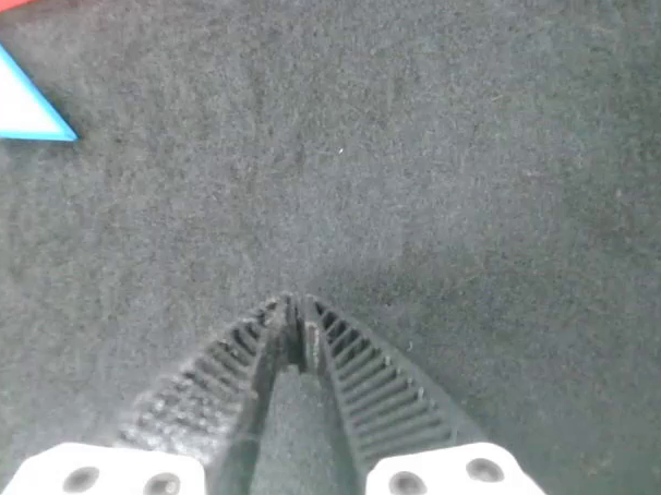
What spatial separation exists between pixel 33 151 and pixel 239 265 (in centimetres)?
6.4

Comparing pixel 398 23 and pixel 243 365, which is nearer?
pixel 243 365

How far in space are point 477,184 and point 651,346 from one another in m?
0.06

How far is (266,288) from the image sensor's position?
0.13 m

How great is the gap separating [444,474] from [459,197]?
7.1cm

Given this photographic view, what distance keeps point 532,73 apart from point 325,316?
8.4 centimetres

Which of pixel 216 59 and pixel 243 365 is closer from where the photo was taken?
pixel 243 365

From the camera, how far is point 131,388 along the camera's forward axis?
129 millimetres

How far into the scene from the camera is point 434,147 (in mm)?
130

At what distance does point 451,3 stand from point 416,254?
0.07 meters

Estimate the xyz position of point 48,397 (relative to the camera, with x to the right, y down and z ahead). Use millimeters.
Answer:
(-73, 39, 130)

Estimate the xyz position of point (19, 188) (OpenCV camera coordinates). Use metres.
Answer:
(-0.084, -0.016, 0.133)

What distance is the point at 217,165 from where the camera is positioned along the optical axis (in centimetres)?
13.2

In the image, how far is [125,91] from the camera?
134 millimetres

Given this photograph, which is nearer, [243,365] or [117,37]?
[243,365]

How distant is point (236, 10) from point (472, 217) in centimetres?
8.5

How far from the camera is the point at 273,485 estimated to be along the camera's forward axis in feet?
0.42

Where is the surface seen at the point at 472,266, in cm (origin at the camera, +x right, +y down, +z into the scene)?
(3.6, 0.5, 12.7)

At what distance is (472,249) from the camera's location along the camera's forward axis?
5.00 inches

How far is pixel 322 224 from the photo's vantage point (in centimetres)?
12.9

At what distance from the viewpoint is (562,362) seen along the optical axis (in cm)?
12.4
